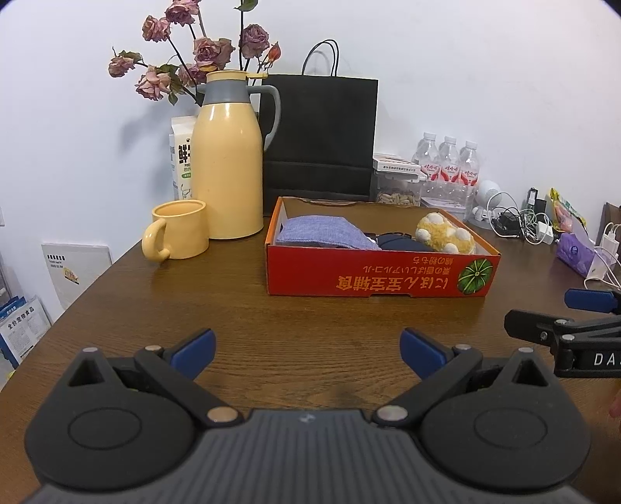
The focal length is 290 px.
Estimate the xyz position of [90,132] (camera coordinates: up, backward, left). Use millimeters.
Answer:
(399, -658, 690)

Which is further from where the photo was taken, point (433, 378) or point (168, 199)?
point (168, 199)

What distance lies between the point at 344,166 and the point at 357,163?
2.9cm

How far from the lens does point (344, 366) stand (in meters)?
0.26

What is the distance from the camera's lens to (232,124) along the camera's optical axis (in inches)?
17.60

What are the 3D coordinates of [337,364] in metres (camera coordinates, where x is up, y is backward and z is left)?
(-0.102, -0.268, -0.028)

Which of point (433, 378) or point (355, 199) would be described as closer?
point (433, 378)

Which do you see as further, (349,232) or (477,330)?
(349,232)

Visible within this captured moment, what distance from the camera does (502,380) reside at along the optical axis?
0.209 feet

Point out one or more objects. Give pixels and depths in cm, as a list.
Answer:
- red cardboard box (369, 277): 35.7 cm
- black paper bag (320, 136): 58.5 cm
- folded blue-grey cloth (326, 233): 37.2 cm
- yellow mug (179, 231): 42.6 cm

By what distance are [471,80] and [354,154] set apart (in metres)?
0.44

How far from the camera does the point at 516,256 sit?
1.766 ft

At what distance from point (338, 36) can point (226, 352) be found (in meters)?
0.73

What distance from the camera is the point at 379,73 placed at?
606 millimetres

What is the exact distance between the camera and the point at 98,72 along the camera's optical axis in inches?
22.59

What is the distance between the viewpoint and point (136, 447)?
41mm

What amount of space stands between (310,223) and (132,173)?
2.125 feet

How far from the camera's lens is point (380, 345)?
293 millimetres
